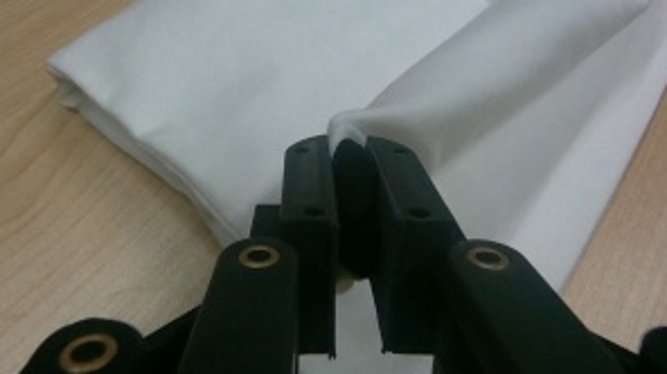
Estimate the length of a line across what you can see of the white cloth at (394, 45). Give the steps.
Real span ≈ 22.2 cm
Edge pixels: (125, 10), (666, 81)
Apparent span = √((666 - 125)² + (81 - 10)²) = 546 px
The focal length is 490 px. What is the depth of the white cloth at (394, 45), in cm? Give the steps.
Depth = focal length · real span / apparent span = 490 · 22.2 / 546 = 19.9 cm
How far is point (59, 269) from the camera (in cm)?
14.9
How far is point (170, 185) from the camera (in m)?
0.17
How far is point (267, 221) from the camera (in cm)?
8.4
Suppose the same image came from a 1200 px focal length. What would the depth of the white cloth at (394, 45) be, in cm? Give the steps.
Depth = focal length · real span / apparent span = 1200 · 22.2 / 546 = 48.8 cm
